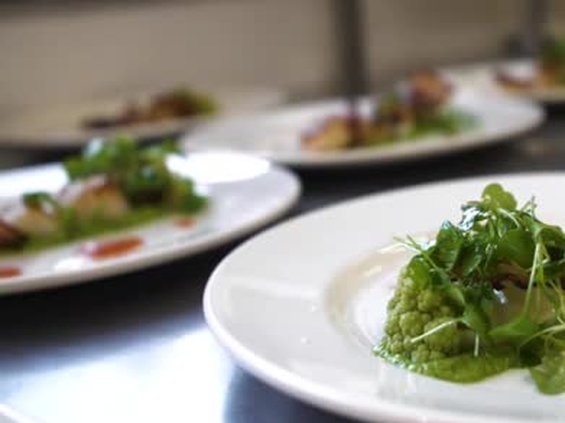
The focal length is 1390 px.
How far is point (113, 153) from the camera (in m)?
0.799
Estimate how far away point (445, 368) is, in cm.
52.1
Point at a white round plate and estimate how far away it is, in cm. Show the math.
Pixel: (311, 114)
Endpoints: (181, 143), (542, 120)
Size in pixels = √((542 - 181)² + (143 - 120)²) = 362 px
Actual size ≈ 24.7 cm
Distance = focal length · actual size / size in pixels = 1390 · 24.7 / 362 = 94.8 cm
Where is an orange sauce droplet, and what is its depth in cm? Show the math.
Pixel: (111, 247)
Endpoints: (84, 251), (142, 241)
Size in pixels = √((142 - 84)² + (251 - 241)²) = 59 px
Actual size ≈ 3.0 cm
Distance = focal length · actual size / size in pixels = 1390 · 3.0 / 59 = 70.7 cm
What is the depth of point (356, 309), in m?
0.595
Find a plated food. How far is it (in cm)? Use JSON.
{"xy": [555, 290], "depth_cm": 55.9}
